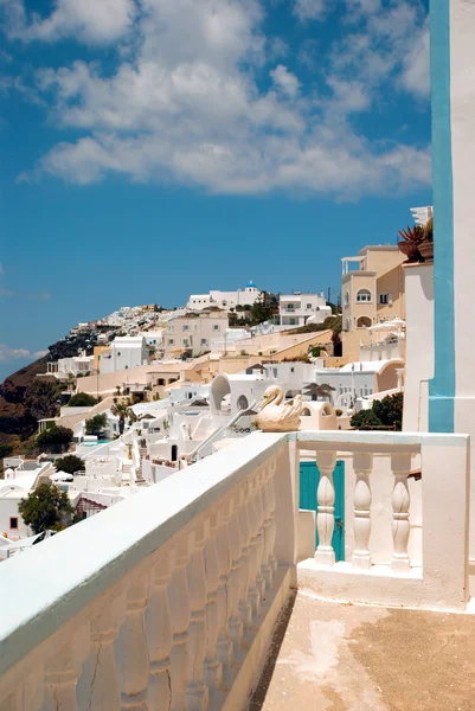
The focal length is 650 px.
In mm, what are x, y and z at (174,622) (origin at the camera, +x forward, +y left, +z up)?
(1933, 187, -794)

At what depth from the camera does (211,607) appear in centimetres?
232

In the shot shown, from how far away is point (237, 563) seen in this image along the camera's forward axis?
273cm

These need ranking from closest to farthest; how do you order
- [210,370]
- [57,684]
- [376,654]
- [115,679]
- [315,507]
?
[57,684] < [115,679] < [376,654] < [315,507] < [210,370]

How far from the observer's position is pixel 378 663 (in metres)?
3.07

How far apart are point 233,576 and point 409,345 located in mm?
5112

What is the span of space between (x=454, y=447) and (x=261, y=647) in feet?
5.14

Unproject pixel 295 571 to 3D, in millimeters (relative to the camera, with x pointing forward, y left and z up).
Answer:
(3943, -352, -1312)

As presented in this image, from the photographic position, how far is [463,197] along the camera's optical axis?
15.2 feet

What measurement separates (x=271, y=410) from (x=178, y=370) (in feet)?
230

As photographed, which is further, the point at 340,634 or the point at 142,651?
the point at 340,634

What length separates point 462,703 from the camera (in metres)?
2.72

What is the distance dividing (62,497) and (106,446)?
502 inches

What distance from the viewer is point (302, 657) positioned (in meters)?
3.10

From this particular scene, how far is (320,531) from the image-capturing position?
3.85 metres

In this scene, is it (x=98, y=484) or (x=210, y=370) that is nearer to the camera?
(x=98, y=484)

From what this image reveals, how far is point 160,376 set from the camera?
7344cm

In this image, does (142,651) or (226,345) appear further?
(226,345)

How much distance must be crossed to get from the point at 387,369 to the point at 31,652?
122 feet

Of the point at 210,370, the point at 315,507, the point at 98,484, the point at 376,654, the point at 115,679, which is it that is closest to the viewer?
the point at 115,679

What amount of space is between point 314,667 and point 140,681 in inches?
64.3

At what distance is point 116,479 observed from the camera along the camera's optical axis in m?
37.0

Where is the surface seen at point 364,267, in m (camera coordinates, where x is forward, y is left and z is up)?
(56.88, -11.09, 7.72)
